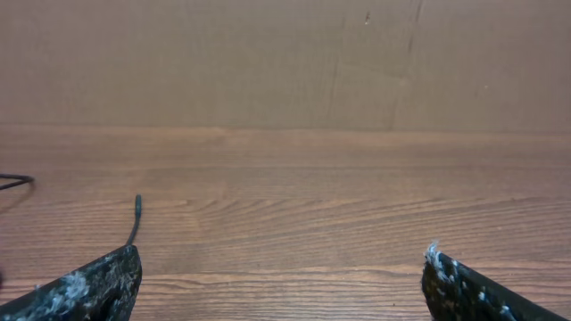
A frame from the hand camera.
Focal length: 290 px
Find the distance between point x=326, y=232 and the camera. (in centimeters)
about 35.6 centimeters
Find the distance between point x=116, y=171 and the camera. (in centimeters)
about 44.5 centimeters
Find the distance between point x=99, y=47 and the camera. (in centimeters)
about 52.2 centimeters
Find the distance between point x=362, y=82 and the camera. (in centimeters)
about 60.0 centimeters
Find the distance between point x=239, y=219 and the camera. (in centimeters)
about 36.7 centimeters
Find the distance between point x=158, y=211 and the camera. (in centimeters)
about 37.0 centimeters
